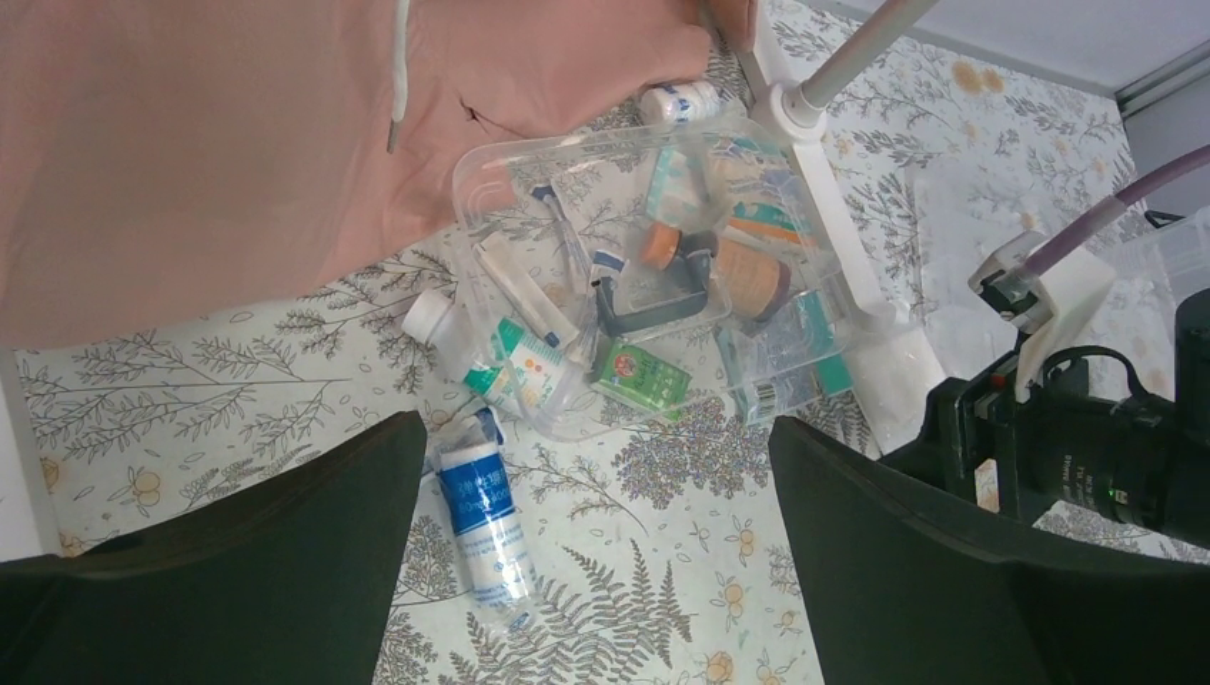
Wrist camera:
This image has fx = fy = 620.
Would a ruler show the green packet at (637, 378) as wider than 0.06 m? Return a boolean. false
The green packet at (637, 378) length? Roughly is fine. approximately 0.06 m
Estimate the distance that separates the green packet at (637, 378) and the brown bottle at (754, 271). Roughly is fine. approximately 0.11 m
